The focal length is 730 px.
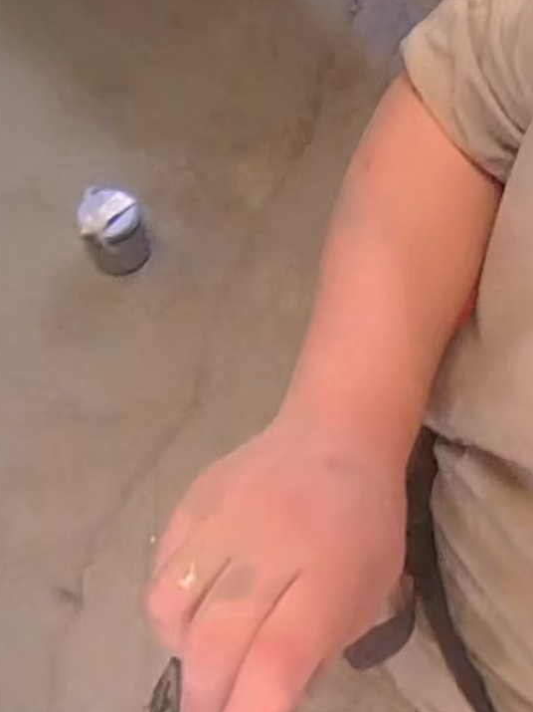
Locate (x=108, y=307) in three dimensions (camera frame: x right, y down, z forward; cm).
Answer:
(-36.6, -11.5, 172.8)

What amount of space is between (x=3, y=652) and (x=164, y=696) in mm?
1272

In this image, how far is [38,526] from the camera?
1.520m

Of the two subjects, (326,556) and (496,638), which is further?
(496,638)

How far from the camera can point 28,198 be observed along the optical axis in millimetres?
1830

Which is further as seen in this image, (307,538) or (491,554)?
(491,554)

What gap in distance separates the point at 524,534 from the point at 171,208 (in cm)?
159.2

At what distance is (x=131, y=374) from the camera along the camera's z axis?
164.7 centimetres

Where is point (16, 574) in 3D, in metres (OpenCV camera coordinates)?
(-0.492, 0.430, 1.486)

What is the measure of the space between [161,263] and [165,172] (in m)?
0.260

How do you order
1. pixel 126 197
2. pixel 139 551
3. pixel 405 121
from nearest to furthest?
pixel 405 121 → pixel 139 551 → pixel 126 197

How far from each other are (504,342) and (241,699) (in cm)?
19.9

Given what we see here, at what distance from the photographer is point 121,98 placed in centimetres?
193.1

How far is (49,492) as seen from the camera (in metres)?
1.542

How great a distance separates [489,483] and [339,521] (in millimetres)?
124

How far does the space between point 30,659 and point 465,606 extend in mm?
1252

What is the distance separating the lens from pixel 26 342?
1.701 metres

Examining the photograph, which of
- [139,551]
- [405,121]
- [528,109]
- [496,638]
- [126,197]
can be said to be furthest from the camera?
[126,197]

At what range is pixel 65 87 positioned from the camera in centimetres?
190.4

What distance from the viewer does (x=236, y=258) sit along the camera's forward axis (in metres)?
1.787

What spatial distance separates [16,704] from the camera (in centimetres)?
139.6

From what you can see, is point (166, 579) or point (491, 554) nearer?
point (166, 579)

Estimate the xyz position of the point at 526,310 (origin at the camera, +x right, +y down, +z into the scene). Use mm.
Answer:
(117, -21, 323)
